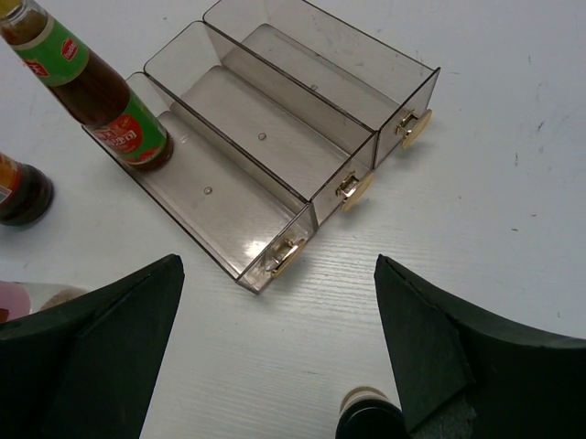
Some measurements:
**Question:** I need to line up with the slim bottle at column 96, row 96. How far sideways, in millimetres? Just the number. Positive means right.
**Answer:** -146

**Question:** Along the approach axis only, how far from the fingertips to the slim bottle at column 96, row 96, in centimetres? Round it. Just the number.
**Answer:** 17

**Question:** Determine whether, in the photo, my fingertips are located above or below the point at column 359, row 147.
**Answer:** below

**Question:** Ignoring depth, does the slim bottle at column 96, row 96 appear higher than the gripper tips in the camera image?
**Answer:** yes

